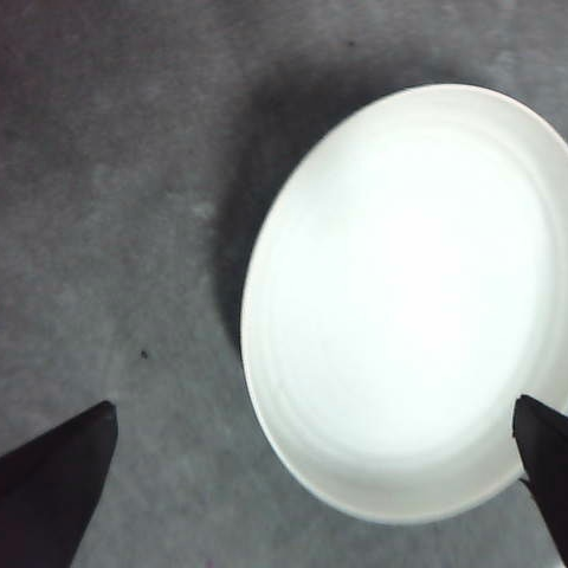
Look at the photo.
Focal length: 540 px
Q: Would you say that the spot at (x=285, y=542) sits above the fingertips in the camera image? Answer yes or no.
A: No.
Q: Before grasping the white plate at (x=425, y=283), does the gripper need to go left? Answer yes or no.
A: No.
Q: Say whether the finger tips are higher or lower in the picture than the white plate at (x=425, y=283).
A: Lower.
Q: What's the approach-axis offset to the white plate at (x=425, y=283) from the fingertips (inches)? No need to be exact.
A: About 6 in.
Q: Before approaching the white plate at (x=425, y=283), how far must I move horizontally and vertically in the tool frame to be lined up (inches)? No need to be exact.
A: Right: 2 in; down: 1 in.
